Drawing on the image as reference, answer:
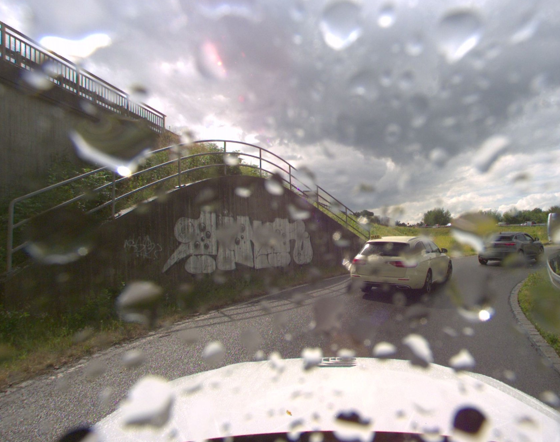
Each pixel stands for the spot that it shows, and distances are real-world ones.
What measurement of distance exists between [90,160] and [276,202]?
21.4ft

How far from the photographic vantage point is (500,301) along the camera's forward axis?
6.44 meters

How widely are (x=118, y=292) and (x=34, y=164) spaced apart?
612 cm

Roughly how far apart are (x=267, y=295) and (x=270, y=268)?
411cm

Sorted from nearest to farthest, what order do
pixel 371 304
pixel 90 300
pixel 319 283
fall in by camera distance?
pixel 90 300
pixel 371 304
pixel 319 283

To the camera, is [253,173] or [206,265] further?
[253,173]

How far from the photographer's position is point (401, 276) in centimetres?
694

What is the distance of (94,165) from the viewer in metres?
10.3

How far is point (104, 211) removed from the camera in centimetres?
833

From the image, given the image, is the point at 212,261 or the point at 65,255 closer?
the point at 65,255

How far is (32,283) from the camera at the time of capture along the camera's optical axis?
6238 millimetres

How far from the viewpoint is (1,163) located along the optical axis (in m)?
10.2

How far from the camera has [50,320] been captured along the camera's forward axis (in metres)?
6.17

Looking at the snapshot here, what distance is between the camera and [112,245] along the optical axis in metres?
7.60

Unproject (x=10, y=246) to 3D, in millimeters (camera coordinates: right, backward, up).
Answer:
(-4544, -6235, -454)

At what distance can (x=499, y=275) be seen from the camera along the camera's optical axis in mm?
10317

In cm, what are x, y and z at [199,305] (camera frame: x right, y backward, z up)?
(-167, -716, -180)

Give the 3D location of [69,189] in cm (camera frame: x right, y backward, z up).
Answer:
(-477, -829, 69)

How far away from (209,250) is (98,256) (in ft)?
10.8

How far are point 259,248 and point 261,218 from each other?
111 centimetres

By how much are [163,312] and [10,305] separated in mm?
2266

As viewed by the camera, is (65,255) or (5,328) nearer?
(5,328)

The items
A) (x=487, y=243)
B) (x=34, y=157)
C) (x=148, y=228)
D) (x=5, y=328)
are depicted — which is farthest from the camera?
(x=487, y=243)
